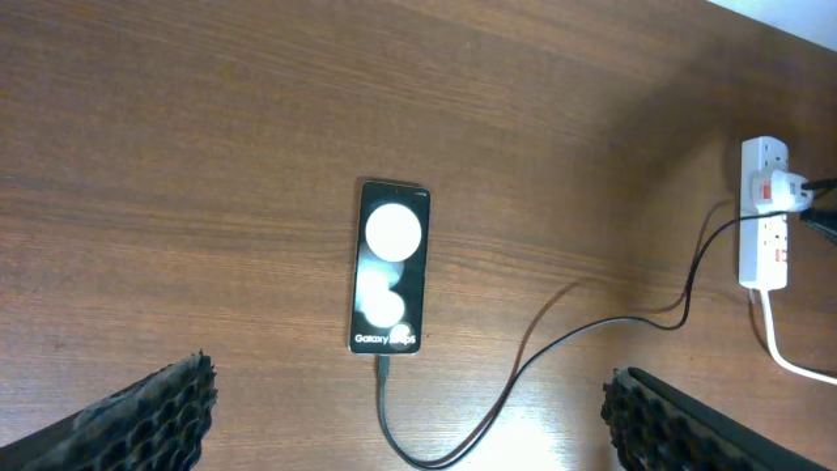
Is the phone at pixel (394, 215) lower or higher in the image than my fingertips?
higher

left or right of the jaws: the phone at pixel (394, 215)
left

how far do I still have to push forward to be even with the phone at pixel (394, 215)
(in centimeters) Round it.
32

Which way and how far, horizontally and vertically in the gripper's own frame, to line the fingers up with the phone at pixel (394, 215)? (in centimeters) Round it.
left 2, then down 9

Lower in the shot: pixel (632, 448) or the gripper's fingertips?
pixel (632, 448)

